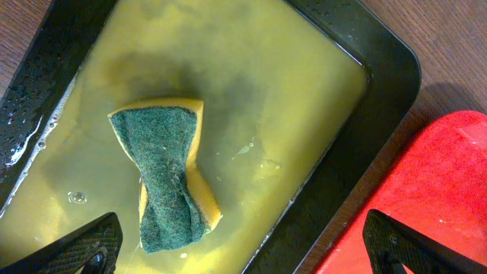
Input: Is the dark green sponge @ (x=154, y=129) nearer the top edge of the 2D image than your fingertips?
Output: Yes.
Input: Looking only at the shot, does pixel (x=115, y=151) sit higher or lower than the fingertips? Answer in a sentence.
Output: In the shot, pixel (x=115, y=151) appears higher than the fingertips.
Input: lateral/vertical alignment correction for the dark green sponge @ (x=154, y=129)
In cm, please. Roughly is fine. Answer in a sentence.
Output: Aligning the claw with the dark green sponge in the gripper's own frame takes 5 cm left and 1 cm up.
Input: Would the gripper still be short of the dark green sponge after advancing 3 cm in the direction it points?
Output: Yes
